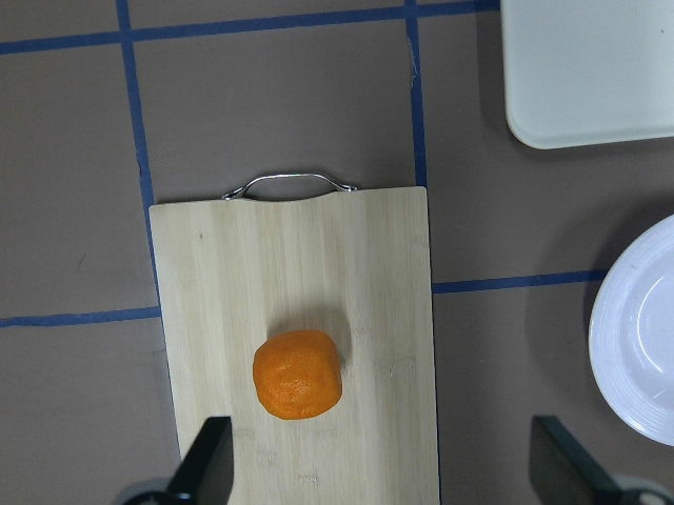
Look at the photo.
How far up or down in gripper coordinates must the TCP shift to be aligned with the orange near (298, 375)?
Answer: 6.0 cm down.
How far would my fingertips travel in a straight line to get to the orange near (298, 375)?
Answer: 22.3 cm.
